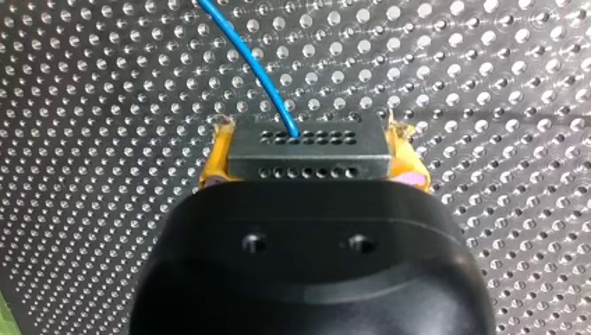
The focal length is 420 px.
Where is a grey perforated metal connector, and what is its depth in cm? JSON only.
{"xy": [307, 164], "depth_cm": 11.7}
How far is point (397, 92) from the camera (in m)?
0.30
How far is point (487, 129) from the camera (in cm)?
30.0
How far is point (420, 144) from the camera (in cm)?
31.7
